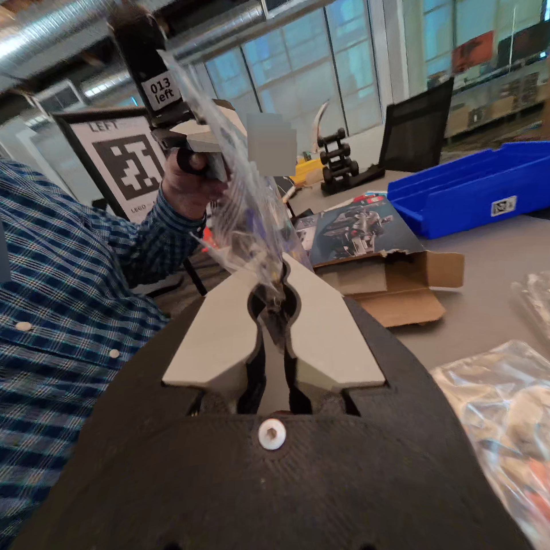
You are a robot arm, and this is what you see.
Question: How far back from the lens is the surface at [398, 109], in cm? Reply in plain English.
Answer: The estimated depth of the surface at [398, 109] from the camera is 124.9 centimetres.

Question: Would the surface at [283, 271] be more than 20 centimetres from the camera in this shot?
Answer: Nope.

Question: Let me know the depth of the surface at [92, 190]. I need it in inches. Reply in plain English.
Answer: The distance from the camera to the surface at [92, 190] is 195.7 inches.

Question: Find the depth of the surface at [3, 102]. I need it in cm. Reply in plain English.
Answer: From the lens, the surface at [3, 102] is about 377.1 centimetres away.

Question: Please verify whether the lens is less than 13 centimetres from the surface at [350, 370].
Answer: Yep.

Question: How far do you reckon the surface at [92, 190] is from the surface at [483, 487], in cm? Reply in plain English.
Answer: The surface at [92, 190] and the surface at [483, 487] sit about 660.2 centimetres from each other.

